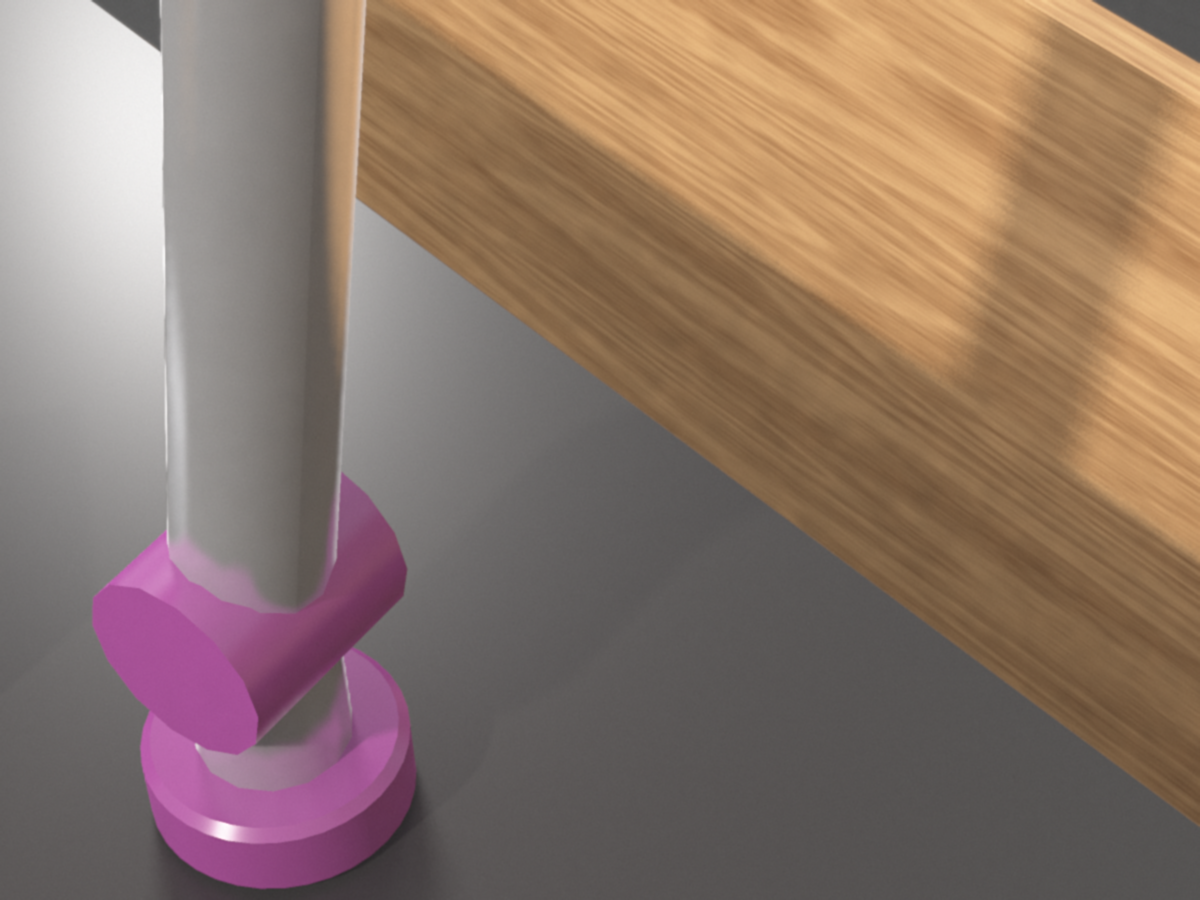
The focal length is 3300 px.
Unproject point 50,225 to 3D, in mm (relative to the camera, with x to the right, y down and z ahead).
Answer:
(-248, -101, 1489)

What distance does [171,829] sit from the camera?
1221 mm

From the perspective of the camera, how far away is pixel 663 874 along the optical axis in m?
1.220

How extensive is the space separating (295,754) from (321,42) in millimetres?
352

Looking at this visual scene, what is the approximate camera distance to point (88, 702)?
4.234 feet

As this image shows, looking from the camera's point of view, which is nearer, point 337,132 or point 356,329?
point 337,132

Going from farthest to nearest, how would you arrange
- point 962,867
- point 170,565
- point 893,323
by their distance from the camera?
point 893,323 → point 962,867 → point 170,565

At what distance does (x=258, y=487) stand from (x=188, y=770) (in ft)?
0.585

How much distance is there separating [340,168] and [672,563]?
1.260 feet

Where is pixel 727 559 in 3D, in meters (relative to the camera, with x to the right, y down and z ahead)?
(0.051, 0.044, 1.329)

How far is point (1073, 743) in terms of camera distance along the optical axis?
1255 millimetres

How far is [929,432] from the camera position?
1.636 meters

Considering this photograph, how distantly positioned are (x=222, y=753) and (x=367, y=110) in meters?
0.780

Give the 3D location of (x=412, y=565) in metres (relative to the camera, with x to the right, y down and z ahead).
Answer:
(-0.076, 0.047, 1.334)

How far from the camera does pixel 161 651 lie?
3.783ft

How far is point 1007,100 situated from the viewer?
1.447 m

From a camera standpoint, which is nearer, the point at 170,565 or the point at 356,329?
the point at 170,565

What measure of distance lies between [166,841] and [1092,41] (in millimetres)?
508

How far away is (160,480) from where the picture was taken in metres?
1.374

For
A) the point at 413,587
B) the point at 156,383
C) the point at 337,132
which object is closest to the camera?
the point at 337,132

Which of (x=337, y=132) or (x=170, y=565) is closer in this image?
(x=337, y=132)

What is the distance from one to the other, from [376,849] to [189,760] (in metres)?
0.077

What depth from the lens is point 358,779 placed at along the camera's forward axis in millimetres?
1213
